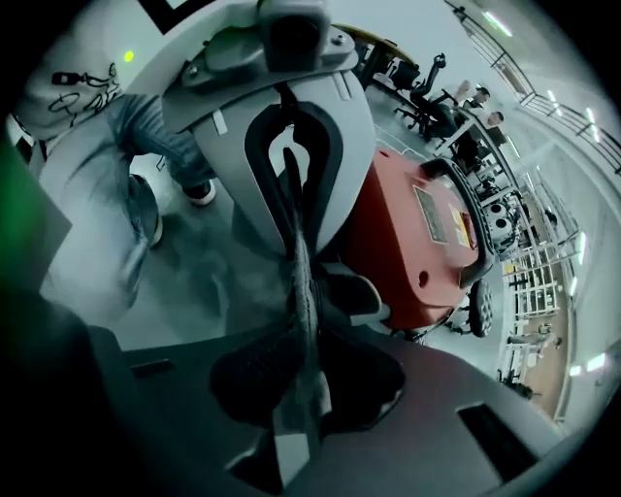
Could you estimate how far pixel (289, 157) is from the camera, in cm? approx. 10.1 cm
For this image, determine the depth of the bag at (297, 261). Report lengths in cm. approx. 9.2 cm
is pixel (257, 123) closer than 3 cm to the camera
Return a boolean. false
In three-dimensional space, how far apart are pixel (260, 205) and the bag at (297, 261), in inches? approx. 1.6 in
